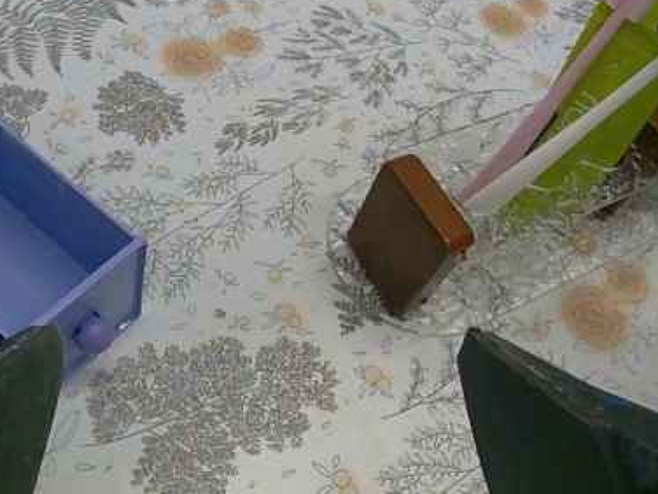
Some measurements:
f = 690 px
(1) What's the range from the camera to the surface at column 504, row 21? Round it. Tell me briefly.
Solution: The surface at column 504, row 21 has a depth from the camera of 57 cm.
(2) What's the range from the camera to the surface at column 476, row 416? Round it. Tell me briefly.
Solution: The surface at column 476, row 416 has a depth from the camera of 14 cm.
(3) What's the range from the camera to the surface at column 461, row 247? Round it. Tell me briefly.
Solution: The surface at column 461, row 247 has a depth from the camera of 34 cm.
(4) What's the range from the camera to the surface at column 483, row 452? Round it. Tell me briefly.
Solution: The surface at column 483, row 452 has a depth from the camera of 14 cm.
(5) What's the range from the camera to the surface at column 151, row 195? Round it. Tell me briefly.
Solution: The surface at column 151, row 195 has a depth from the camera of 41 cm.
